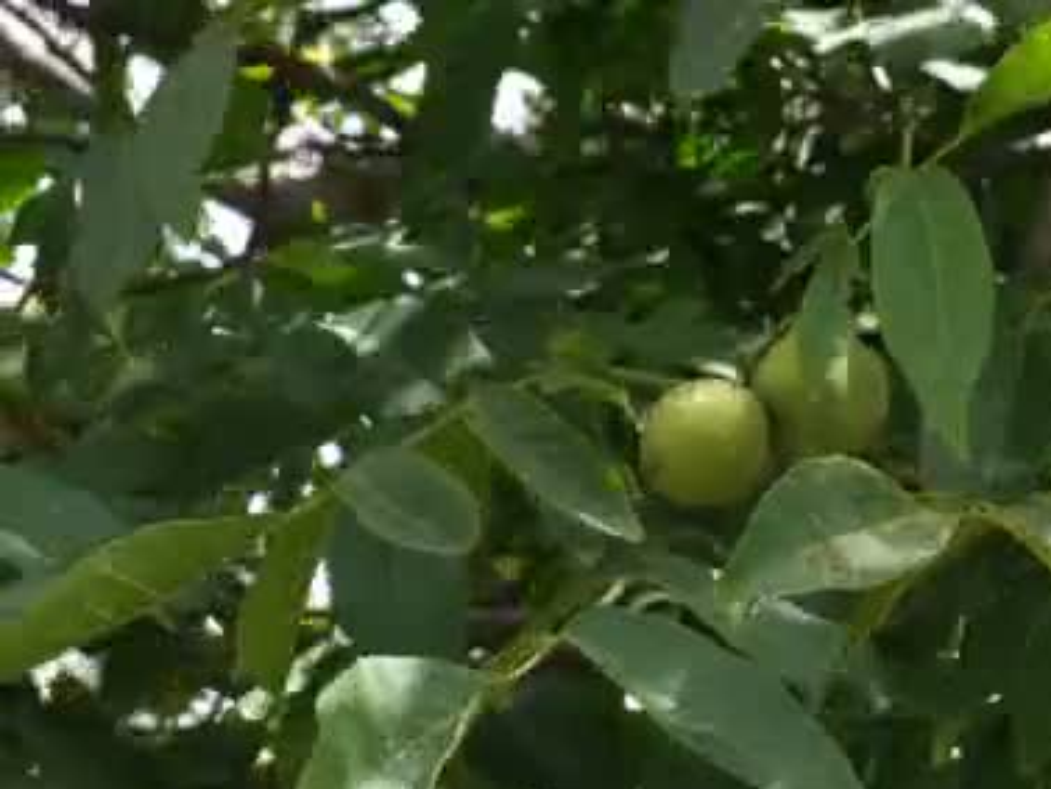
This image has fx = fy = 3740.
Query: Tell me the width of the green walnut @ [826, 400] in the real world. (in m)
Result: about 0.04m
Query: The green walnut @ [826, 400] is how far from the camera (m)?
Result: about 1.24m
